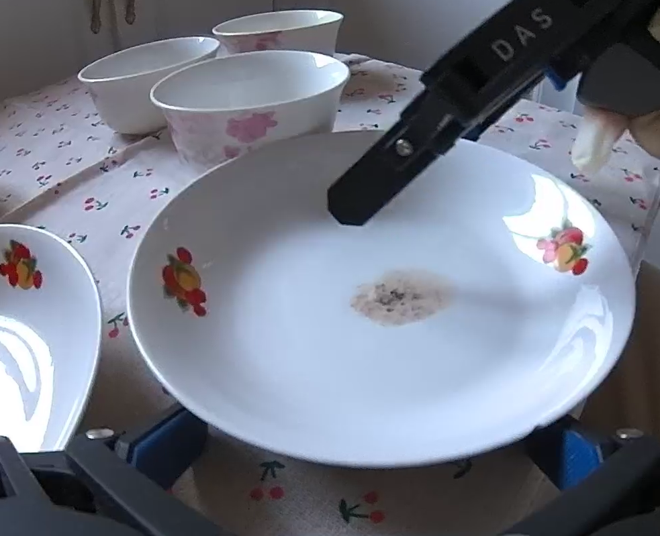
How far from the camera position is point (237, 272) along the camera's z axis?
198 mm

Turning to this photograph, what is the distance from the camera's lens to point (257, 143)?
0.772 feet

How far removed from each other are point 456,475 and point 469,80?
0.112 metres

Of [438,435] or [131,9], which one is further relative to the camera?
[131,9]

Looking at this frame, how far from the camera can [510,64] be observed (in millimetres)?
119

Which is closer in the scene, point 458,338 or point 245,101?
point 458,338

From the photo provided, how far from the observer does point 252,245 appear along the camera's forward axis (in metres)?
0.205

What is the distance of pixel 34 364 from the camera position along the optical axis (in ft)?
0.563

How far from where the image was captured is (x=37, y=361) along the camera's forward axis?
173mm

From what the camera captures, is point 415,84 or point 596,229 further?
point 415,84

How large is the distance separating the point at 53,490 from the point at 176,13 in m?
0.892

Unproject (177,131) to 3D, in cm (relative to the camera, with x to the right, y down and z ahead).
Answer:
(-7.8, -6.9, 24.0)

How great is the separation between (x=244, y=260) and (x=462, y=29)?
722 mm

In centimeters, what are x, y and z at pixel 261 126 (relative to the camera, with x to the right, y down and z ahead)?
(-3.3, -6.7, 22.8)

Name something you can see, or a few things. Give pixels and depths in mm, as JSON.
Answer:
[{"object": "large white plate", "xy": [374, 358], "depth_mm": 161}]

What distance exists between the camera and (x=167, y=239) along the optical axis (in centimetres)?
18.6

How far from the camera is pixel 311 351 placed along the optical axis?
0.165m
